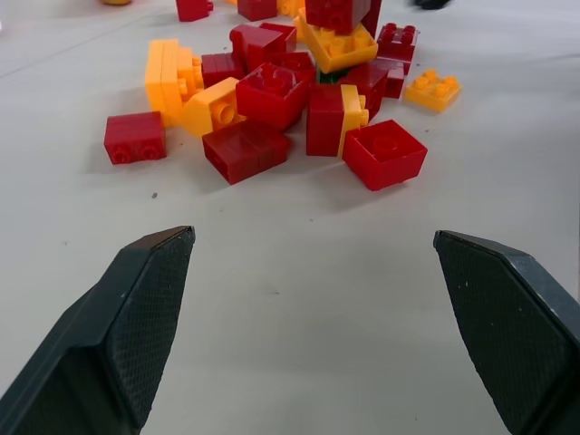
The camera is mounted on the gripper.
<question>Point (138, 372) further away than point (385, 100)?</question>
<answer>No</answer>
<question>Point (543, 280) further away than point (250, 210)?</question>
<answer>No</answer>
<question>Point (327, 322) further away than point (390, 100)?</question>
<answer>No</answer>
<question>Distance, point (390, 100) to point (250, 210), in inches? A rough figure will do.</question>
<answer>About 6 inches, straight-line.</answer>
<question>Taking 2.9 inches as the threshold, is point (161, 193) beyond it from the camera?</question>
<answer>Yes</answer>
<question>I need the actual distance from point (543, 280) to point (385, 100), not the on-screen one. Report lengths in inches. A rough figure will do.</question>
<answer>Somewhere around 8 inches.</answer>
